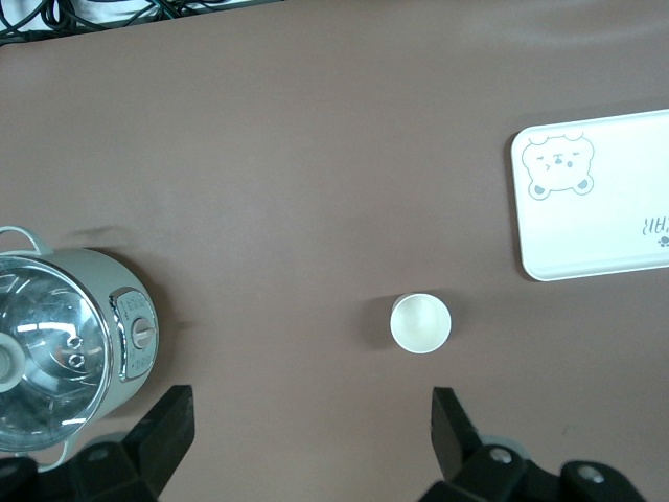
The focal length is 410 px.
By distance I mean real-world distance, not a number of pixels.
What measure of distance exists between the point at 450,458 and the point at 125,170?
627mm

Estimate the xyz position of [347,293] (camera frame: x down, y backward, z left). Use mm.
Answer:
(56, -602, -14)

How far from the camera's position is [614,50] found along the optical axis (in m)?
0.572

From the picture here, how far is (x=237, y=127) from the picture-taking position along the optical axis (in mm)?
597

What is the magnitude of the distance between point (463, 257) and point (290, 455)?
0.398m

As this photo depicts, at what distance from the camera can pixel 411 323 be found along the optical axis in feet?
1.816

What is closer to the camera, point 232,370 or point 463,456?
point 463,456

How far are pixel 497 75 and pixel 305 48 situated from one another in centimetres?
27.9

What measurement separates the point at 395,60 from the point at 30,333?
642mm

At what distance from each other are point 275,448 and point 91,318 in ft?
1.071

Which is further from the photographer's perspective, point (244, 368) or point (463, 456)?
point (244, 368)

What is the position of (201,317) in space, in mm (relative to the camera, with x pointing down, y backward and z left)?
(94, -613, 207)

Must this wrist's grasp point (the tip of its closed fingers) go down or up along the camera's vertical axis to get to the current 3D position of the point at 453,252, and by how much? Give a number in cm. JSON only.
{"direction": "up", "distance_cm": 6.7}

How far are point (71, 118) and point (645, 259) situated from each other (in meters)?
0.873

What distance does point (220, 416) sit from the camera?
0.619 m

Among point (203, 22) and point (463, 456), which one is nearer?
point (463, 456)

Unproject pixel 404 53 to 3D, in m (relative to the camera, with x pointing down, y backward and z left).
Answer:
(-0.292, -0.583, -0.096)

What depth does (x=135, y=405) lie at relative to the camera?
24.55 inches

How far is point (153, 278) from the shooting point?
0.613 m

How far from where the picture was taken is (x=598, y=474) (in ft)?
0.310

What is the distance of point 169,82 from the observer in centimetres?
59.7

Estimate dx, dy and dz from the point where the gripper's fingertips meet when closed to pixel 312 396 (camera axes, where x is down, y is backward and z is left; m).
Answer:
(0.151, -0.448, 0.029)

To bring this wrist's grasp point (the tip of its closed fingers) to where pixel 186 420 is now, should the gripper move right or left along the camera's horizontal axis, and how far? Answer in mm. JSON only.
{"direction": "left", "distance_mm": 44}

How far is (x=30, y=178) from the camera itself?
61.2cm

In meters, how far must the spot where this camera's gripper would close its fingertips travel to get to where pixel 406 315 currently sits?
0.404
